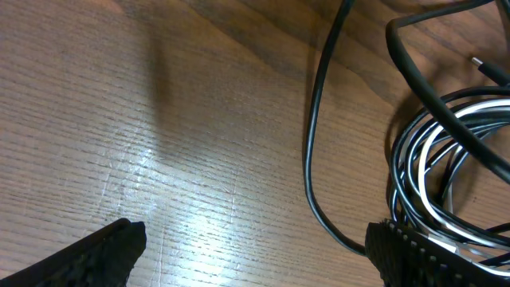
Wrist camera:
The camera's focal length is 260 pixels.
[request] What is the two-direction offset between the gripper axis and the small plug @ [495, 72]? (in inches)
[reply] 5.5 right; 1.7 up
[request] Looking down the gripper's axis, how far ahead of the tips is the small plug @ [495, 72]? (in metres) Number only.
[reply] 0.082
